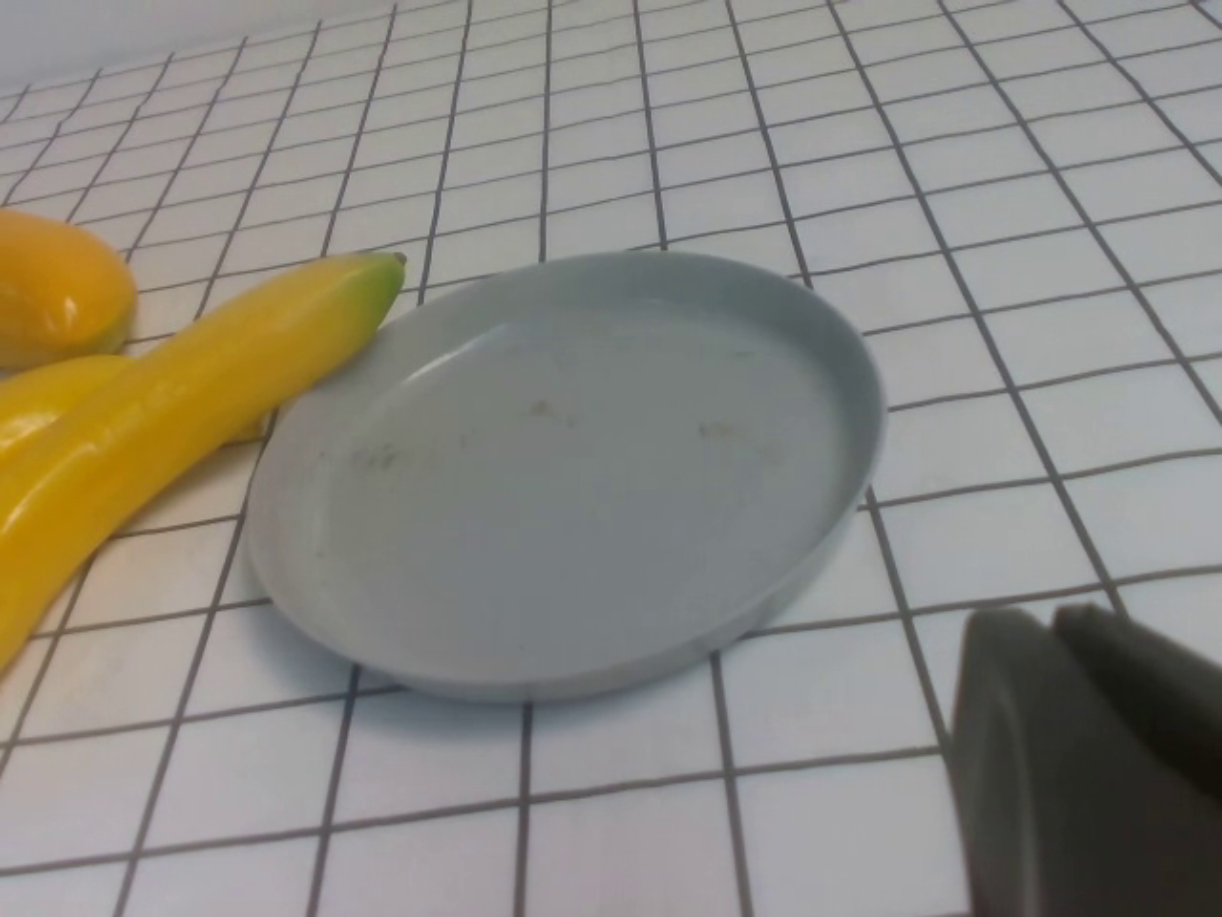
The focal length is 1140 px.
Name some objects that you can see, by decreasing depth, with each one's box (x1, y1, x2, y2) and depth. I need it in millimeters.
1. yellow banana: [0, 210, 136, 369]; 425 mm
2. yellow banana: [0, 254, 403, 671]; 344 mm
3. gray plate: [248, 252, 886, 701]; 338 mm

